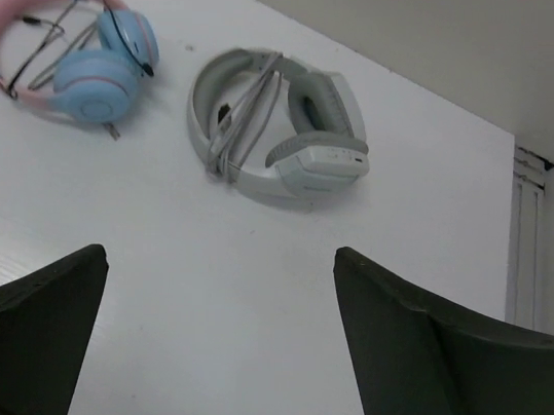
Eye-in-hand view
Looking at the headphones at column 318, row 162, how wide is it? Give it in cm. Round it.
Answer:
About 20 cm
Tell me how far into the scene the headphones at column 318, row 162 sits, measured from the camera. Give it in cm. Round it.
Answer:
About 42 cm
